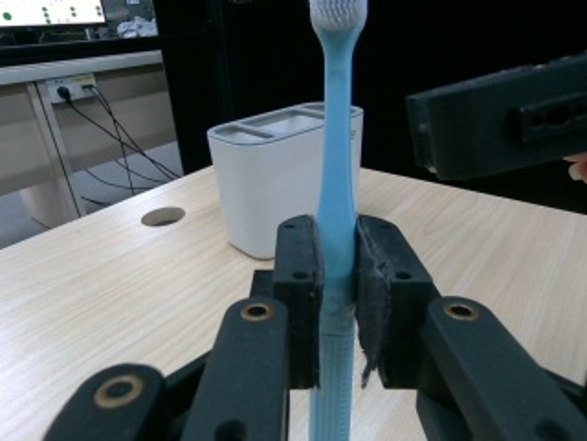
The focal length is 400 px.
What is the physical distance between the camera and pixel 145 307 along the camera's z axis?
31.7 cm

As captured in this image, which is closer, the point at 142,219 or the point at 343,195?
the point at 343,195

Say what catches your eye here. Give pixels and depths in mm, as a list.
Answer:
- brush (336,184): 90 mm

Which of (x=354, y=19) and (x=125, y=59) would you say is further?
(x=125, y=59)

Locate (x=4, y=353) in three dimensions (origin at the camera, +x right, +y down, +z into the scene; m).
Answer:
(-0.202, 0.093, 0.281)

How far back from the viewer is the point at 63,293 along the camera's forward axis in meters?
0.340

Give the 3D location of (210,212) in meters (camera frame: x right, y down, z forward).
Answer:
(-0.097, -0.010, 0.466)

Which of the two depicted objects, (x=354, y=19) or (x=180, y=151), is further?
(x=180, y=151)

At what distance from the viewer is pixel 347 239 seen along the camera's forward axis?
0.308 feet

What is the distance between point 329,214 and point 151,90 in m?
1.775

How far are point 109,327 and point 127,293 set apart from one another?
0.137 feet

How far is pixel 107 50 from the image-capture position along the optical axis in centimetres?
107.2

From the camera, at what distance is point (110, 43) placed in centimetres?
107.2

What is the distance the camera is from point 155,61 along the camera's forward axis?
1.600 meters

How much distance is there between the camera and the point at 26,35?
1.557 meters

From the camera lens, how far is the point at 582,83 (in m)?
0.098

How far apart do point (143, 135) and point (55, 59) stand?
712 millimetres

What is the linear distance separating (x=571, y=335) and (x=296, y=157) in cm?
24.2
